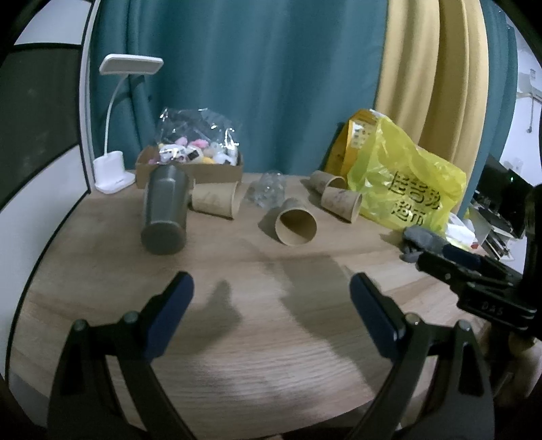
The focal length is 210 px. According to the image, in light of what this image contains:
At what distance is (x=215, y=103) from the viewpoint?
0.458 metres

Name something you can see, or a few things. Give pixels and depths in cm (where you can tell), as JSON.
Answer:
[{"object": "white desk lamp", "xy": [115, 169], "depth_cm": 39.9}, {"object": "yellow plastic bag", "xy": [403, 190], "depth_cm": 44.9}, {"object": "round wooden table", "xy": [237, 338], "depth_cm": 20.7}, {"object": "clear plastic cup", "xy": [268, 192]}, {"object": "grey metal tumbler", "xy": [165, 214], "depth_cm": 26.1}]

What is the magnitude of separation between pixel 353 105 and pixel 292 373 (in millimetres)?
657

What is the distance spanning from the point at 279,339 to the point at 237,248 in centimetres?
16.3

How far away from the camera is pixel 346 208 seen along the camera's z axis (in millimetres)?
430

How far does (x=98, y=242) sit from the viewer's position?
26.7cm

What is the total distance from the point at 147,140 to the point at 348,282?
0.557m

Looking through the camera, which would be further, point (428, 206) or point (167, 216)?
point (428, 206)

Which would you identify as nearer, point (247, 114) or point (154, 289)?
point (154, 289)

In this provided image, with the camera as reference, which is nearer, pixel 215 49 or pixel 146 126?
pixel 215 49

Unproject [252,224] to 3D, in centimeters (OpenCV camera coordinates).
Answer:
(-3.3, 1.0, 39.4)

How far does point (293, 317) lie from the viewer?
24.4 cm

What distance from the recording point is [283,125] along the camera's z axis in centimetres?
54.8

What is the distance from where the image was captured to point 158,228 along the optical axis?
0.252 metres

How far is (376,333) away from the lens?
0.074 m

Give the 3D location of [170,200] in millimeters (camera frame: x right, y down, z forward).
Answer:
(-148, -27, 283)

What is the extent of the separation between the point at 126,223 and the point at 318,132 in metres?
0.532

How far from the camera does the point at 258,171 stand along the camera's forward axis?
0.626 metres
